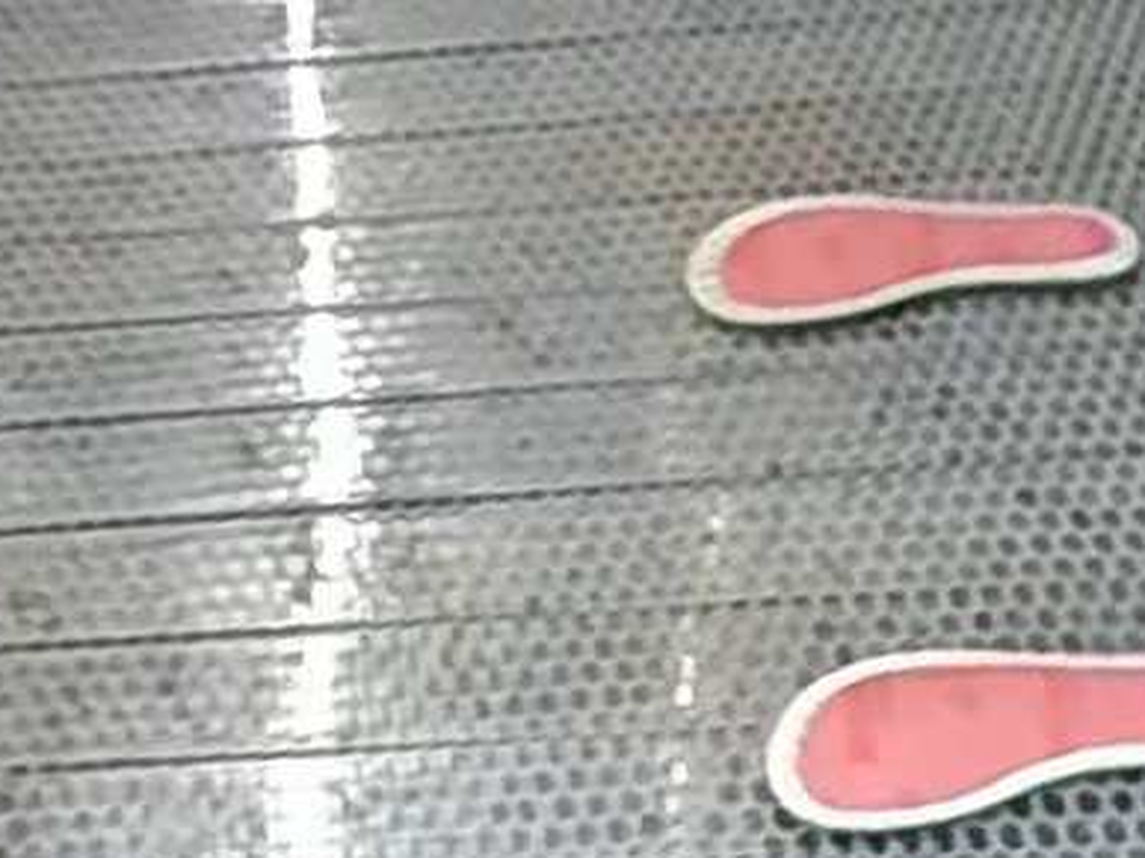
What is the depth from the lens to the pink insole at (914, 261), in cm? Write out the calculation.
Edge pixels: (684, 276), (1135, 230)
Actual size across the view ≈ 22.3 cm
Size in pixels = √((1135 − 684)² + (276 − 230)²) = 453 px
Focal length ≈ 2240 px
Depth = focal length × actual size / size in pixels = 2240 × 22.3 / 453 = 110.3 cm
